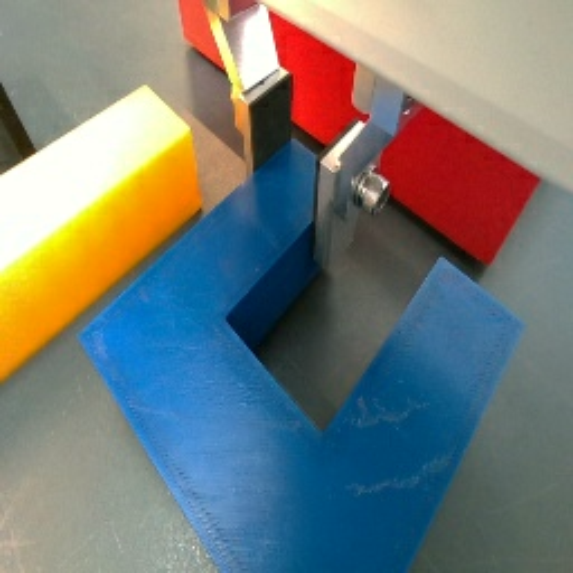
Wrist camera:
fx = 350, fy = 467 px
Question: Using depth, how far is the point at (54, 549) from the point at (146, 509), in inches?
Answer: ~1.2 inches

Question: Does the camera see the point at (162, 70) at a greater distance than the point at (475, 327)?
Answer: Yes

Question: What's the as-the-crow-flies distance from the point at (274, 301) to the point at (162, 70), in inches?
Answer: ~6.8 inches

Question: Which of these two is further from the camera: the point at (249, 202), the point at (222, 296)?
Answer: The point at (249, 202)

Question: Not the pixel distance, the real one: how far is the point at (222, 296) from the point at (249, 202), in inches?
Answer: ~1.5 inches

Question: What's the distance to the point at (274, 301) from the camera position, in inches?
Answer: ~5.5 inches

